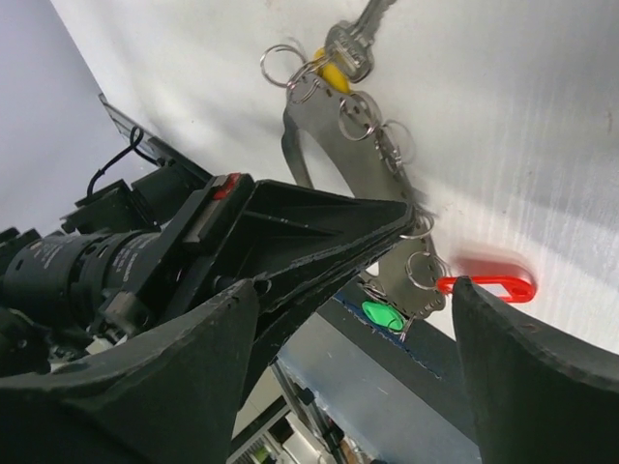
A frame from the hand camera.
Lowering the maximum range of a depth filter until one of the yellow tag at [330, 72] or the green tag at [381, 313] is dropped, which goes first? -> the green tag
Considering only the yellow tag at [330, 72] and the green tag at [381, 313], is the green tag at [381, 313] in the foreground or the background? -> the background
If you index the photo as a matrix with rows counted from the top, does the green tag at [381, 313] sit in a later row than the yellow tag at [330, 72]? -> yes
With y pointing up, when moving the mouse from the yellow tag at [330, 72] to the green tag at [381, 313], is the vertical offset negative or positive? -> negative
